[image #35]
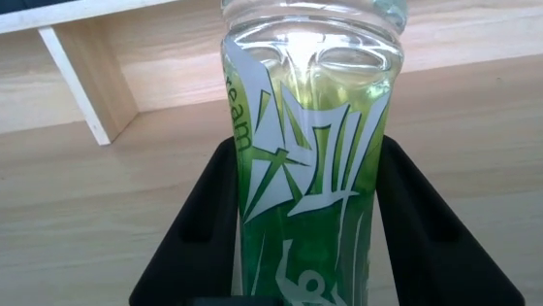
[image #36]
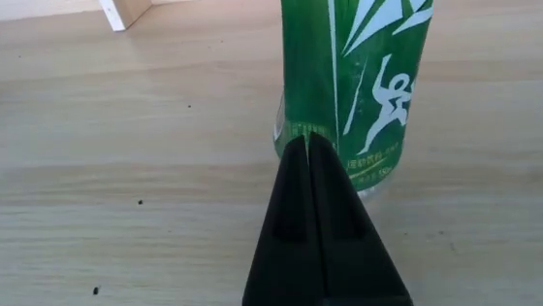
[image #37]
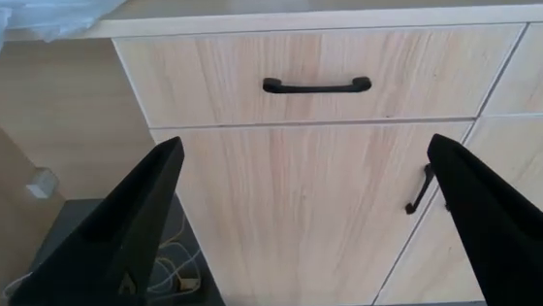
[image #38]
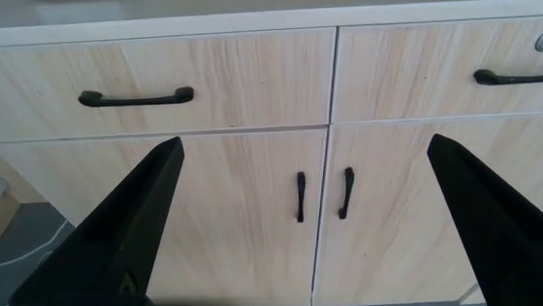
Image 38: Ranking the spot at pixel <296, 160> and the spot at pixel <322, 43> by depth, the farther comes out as the spot at pixel <296, 160>.
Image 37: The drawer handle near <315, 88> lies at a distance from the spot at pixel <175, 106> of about 17.3 centimetres.
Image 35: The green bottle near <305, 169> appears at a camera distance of 9.4 centimetres.
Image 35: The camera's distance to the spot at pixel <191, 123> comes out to 43.7 centimetres.
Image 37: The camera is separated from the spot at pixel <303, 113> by 41.6 centimetres.
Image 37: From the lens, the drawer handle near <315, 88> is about 37.3 centimetres away.
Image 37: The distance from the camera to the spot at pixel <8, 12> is 29.6 centimetres.
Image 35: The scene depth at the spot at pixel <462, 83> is 40.5 centimetres.
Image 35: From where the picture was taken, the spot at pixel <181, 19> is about 43.7 centimetres away.
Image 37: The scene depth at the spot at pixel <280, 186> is 53.6 centimetres.
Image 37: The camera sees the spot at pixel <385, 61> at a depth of 36.5 centimetres.
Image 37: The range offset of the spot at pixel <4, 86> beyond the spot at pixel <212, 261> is 21.3 centimetres.
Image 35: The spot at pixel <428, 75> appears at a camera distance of 44.4 centimetres.
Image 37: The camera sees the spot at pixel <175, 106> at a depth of 39.8 centimetres.
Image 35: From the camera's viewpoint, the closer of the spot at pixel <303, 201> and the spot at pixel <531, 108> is the spot at pixel <303, 201>.
